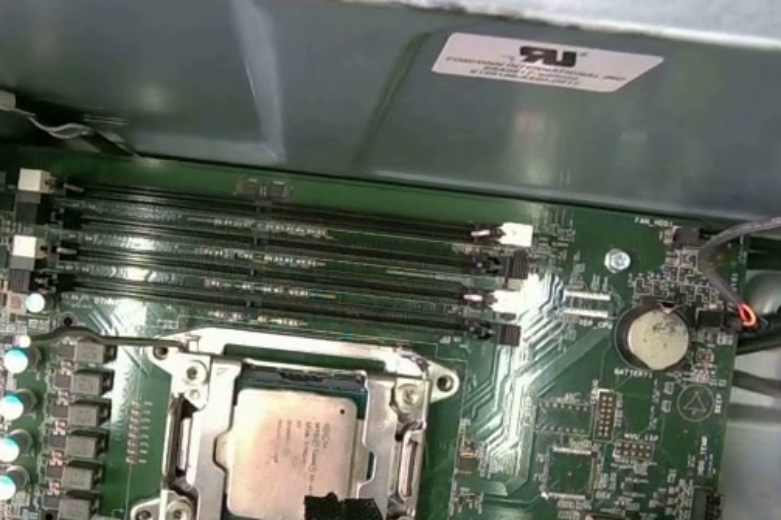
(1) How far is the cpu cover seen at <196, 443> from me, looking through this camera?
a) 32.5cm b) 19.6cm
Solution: b
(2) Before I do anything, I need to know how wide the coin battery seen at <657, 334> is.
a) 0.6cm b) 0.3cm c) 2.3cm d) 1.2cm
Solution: c
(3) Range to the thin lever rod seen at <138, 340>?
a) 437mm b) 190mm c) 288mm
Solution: b
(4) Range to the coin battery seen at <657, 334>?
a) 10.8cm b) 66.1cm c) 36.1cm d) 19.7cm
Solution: d
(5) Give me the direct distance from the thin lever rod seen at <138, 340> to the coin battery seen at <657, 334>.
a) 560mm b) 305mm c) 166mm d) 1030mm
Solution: c
